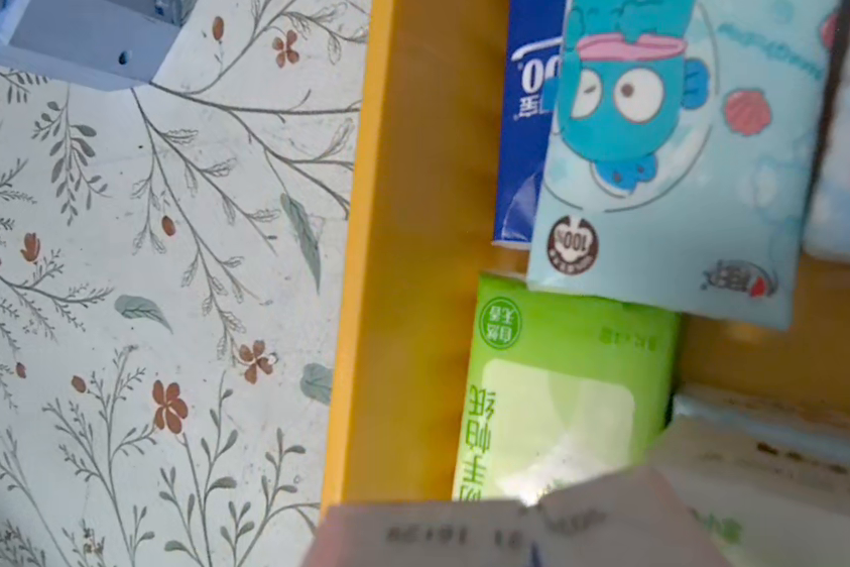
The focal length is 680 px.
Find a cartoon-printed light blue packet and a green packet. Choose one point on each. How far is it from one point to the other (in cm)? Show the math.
Cartoon-printed light blue packet: pixel (704, 0), depth ≈ 12.6 cm
Green packet: pixel (569, 378), depth ≈ 16.1 cm
Difference across the image ≈ 7.4 cm
Depth difference = 16.1 − 12.6 = 3.5 cm
Distance = √(difference across the image² + depth difference²) = √(7.4² + 3.5²) = 8.2 cm
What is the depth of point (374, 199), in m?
0.145
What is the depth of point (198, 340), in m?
0.249
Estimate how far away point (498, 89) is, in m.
0.179
